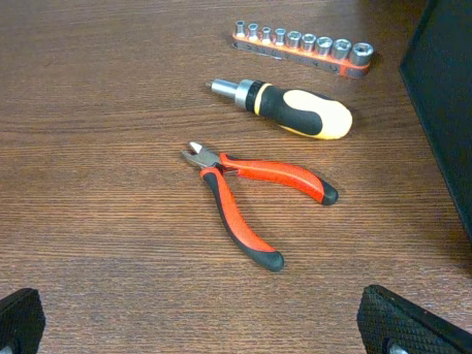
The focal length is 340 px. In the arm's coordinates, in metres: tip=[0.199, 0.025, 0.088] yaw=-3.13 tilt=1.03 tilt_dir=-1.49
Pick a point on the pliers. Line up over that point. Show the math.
Pliers: at (288, 174)
Where the gripper would land: (223, 350)
Offset right in the image: about 0.046 m
Offset up in the image: about 0.103 m
Image right, in the arm's axes = (cos(yaw), sin(yaw)) = (cos(-3.13), sin(-3.13)) = (-1.000, -0.012)
Image up, in the arm's axes = (-sin(yaw), cos(yaw)) = (0.012, -1.000)
Move = offset right * image right + offset up * image up = 0.046 * (-1.000, -0.012) + 0.103 * (0.012, -1.000) = (-0.045, -0.104) m
Goal = tip + move = (0.199, 0.025) + (-0.045, -0.104) = (0.154, -0.079) m
Length of the move = sqrt((-0.045)^2 + (-0.104)^2) = 0.113 m
Lined up before the move (within 0.02 m)? 0.113 >= 0.02, so no
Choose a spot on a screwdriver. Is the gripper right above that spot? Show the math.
Screwdriver: at (304, 111)
Where the gripper would land: (223, 350)
Offset right in the image: about 0.061 m
Offset up in the image: about 0.143 m
Image right, in the arm's axes = (cos(yaw), sin(yaw)) = (cos(-3.13), sin(-3.13)) = (-1.000, -0.012)
Image up, in the arm's axes = (-sin(yaw), cos(yaw)) = (0.012, -1.000)
Move = offset right * image right + offset up * image up = 0.061 * (-1.000, -0.012) + 0.143 * (0.012, -1.000) = (-0.059, -0.144) m
Goal = tip + move = (0.199, 0.025) + (-0.059, -0.144) = (0.140, -0.119) m
Length of the move = sqrt((-0.059)^2 + (-0.144)^2) = 0.156 m
Lined up (within 0.02 m)? 0.156 >= 0.02, so no
